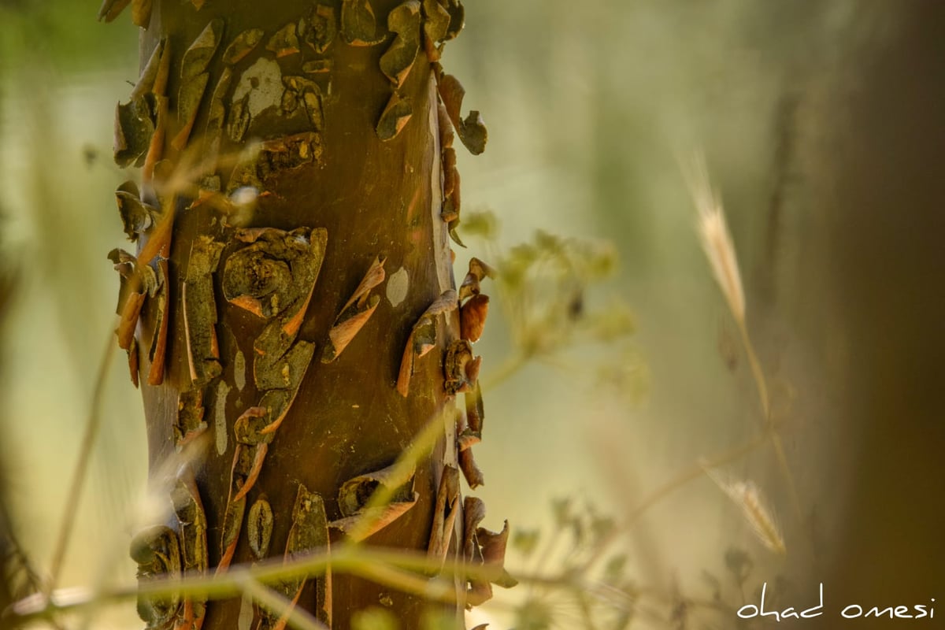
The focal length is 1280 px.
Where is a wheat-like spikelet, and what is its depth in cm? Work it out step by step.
Location: (715, 235)
Edge pixels: (693, 157), (742, 322)
Span in pixels = sqrt((742 - 693)**2 + (322 - 157)**2) = 172 px
Real span ~ 7.2 cm
Distance = focal length * real span / span in pixels = 1280 * 7.2 / 172 = 53.6 cm
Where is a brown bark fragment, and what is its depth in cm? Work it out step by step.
Location: (202, 310)
Edge pixels: (200, 385), (202, 235)
Span in pixels = sqrt((202 - 200)**2 + (385 - 235)**2) = 150 px
Real span ~ 5.6 cm
Distance = focal length * real span / span in pixels = 1280 * 5.6 / 150 = 47.8 cm
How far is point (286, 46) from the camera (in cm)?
47.7
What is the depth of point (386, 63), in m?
0.488
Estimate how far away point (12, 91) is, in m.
0.603
